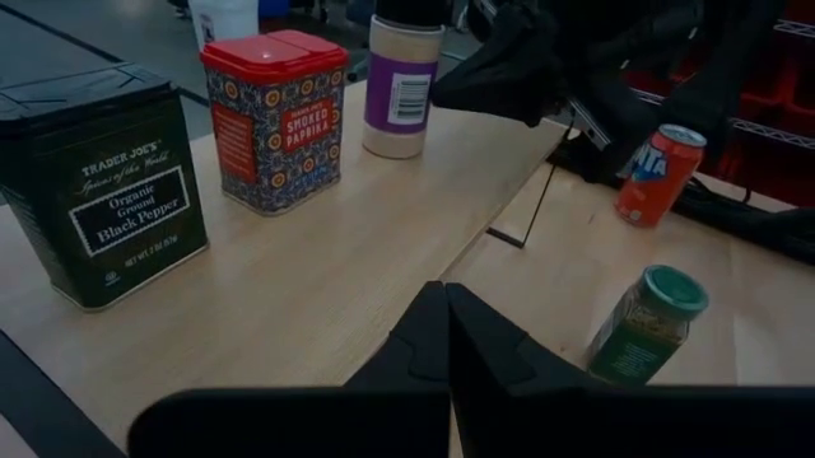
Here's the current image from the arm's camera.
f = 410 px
1. For a narrow frame that holds only half the photo, left or right, which half should go in so the red square tin at x=276, y=117 is included?
Options: right | left
left
2. To drag the red square tin at x=276, y=117 away from the centre of the photo, which way should it be pulled, right or left?
Options: left | right
left
